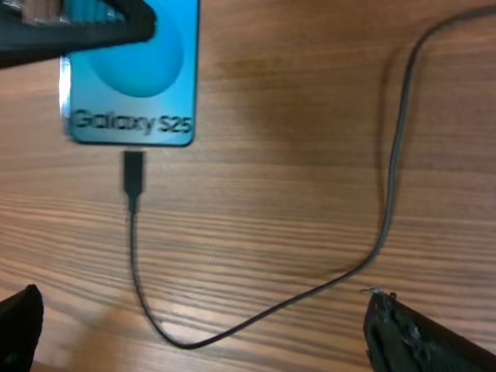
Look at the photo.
TCP correction for the rectangular phone: left by 1.5 inches, then up by 1.9 inches
remaining stroke from the fingertips to the rectangular phone: 4.0 inches
